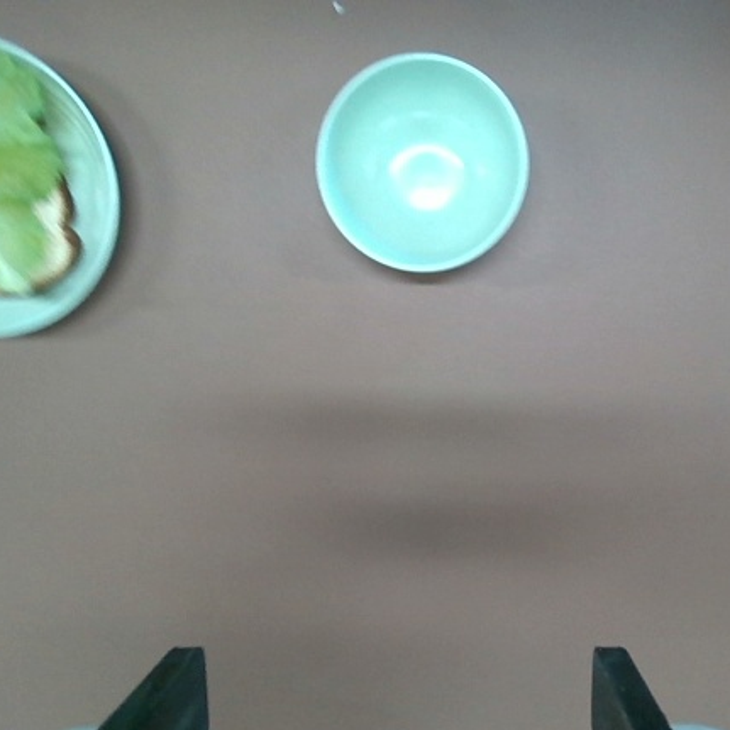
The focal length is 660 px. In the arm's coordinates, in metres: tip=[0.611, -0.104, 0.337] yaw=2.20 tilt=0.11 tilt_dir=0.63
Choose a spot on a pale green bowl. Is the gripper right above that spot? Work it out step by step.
Pale green bowl: at (424, 161)
Going straight down, the gripper lands at: (428, 407)
Offset right in the picture ≈ 0.001 m
Offset up in the picture ≈ 0.178 m
Picture right, in the arm's axes = (cos(yaw), sin(yaw)) = (cos(2.20), sin(2.20)) = (-0.589, 0.808)
Picture up, in the arm's axes = (-sin(yaw), cos(yaw)) = (-0.808, -0.589)
Move = offset right · picture right + offset up · picture up = 0.001 · (-0.589, 0.808) + 0.178 · (-0.808, -0.589) = (-0.144, -0.104) m
Target = tip + move = (0.611, -0.104) + (-0.144, -0.104) = (0.467, -0.208) m
Length of the move = √((-0.144)² + (-0.104)²) = 0.178 m
Lined up (within 0.02 m)? 0.178 ≥ 0.02, so no
